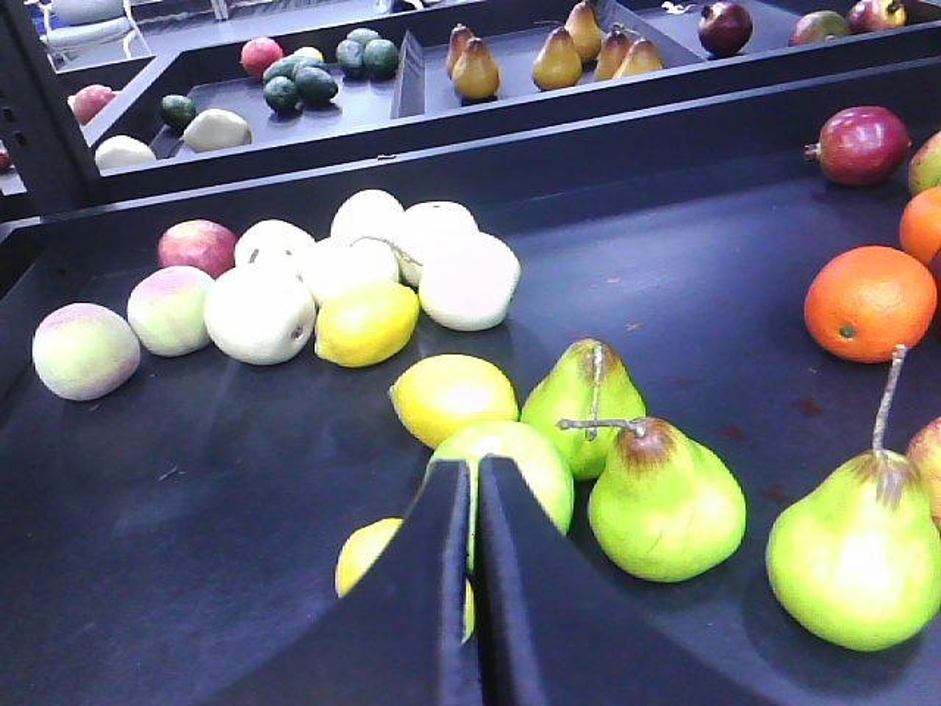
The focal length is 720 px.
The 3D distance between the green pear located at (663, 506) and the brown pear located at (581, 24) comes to 103.5 cm.
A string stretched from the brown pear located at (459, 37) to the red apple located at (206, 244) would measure 66.4 cm.
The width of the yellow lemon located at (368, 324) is 7.9 cm.
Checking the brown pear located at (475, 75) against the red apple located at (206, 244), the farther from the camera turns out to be the brown pear.
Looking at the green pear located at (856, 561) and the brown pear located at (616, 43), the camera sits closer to the green pear.
